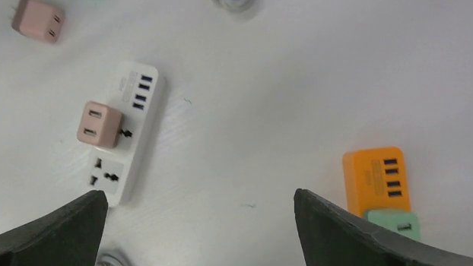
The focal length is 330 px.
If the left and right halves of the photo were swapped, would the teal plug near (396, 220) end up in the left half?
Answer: yes
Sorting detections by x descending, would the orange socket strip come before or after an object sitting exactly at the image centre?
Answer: before
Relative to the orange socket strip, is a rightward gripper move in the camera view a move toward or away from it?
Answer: toward
